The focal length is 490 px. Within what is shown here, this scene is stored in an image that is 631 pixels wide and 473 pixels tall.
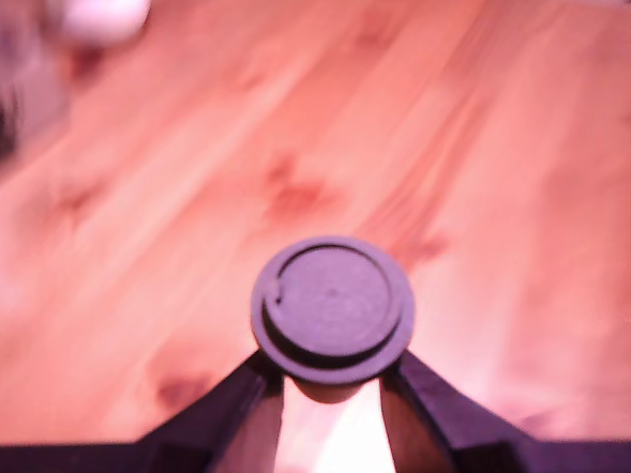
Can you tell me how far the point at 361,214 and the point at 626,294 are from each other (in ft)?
0.48

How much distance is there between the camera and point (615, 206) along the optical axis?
0.989 feet

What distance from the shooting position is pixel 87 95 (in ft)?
1.22

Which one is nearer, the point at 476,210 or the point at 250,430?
the point at 250,430

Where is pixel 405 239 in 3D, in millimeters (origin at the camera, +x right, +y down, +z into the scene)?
(52, 2, 285)

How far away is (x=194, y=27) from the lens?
1.438ft

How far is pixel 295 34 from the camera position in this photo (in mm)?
431

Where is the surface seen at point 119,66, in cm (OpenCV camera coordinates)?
(-16.0, -13.9, 39.7)

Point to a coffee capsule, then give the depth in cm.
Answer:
[333, 306], 10.0 cm

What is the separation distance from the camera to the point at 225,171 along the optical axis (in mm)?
320

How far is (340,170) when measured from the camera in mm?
321

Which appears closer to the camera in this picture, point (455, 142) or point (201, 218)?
point (201, 218)

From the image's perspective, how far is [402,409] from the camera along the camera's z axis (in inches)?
3.95

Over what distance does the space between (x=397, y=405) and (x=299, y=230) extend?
190mm

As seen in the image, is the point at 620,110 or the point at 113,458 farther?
the point at 620,110

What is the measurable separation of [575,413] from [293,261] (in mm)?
184

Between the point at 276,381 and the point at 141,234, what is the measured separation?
0.20 m

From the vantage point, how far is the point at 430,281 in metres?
0.27
